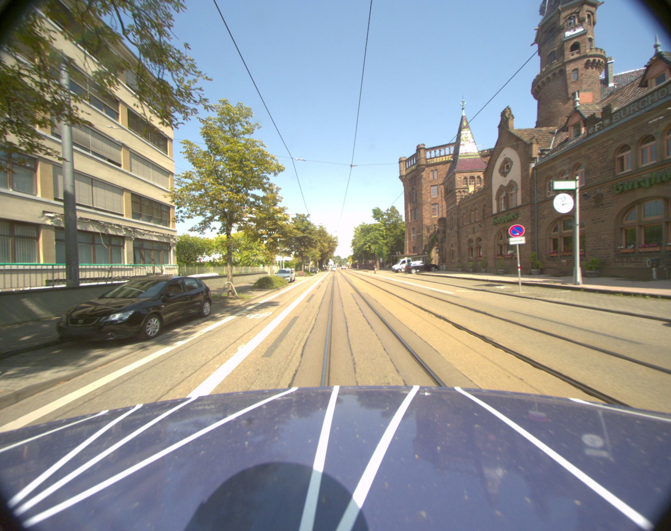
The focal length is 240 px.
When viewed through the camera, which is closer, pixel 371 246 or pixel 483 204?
pixel 483 204

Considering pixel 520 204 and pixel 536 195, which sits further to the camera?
pixel 520 204

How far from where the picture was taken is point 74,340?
4622 millimetres

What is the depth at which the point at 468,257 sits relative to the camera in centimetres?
2630

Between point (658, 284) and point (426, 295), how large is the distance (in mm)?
9947

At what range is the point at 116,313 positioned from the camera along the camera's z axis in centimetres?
514

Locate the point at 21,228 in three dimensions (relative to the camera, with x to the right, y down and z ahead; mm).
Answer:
(-18863, -2355, 14101)

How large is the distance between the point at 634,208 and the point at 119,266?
112 ft

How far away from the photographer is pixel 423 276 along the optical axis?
1105 inches

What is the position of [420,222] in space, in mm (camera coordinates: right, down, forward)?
(15911, -8695, 44923)

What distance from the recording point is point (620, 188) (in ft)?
39.6

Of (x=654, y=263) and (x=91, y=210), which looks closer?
(x=654, y=263)

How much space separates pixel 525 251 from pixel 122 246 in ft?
108

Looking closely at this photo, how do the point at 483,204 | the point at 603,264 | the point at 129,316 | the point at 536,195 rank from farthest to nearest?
the point at 483,204
the point at 536,195
the point at 603,264
the point at 129,316

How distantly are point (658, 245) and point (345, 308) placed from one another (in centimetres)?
1504

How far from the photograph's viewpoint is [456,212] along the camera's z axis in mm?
27966

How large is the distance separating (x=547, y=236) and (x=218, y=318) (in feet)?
69.0

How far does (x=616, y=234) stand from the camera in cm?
1244

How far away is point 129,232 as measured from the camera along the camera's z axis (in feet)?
68.4

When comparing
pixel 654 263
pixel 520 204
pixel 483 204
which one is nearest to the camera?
pixel 654 263

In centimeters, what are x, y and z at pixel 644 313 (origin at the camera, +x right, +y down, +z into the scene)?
(915, 135, 701)

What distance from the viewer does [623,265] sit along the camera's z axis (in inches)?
476

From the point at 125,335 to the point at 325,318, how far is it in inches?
194
